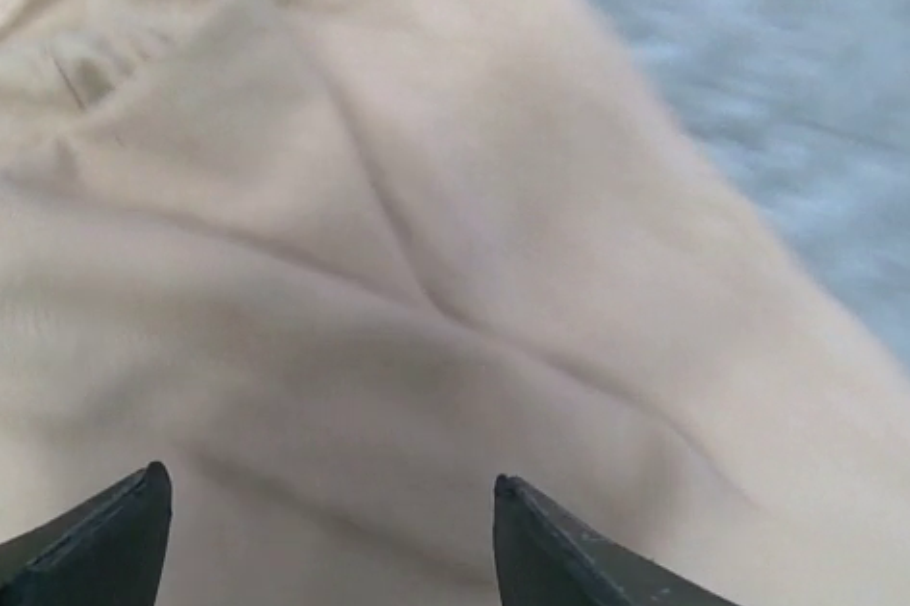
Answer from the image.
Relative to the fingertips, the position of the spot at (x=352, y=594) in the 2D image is lower.
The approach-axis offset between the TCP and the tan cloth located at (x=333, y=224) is 7.2 cm.
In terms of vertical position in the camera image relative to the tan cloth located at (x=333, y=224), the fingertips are further down.
